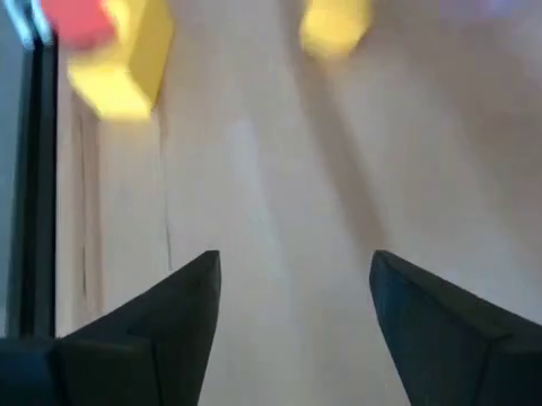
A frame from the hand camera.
[request] What is the depth value of point [410, 384]?
[reply] 3.3 inches or so.
[request] From where the camera stands, is point [508, 80] or point [538, 328] closer?
[reply] Point [538, 328] is nearer.
[request] What distance is point [460, 229] from the camera at?
[reply] 5.3 inches from the camera.
[request] What's the range from the camera to point [504, 42]?
[reply] Estimated at 6.3 inches.
[request] Find out if point [43, 71] is farther than 4 inches from the camera
Answer yes or no.
[reply] Yes.
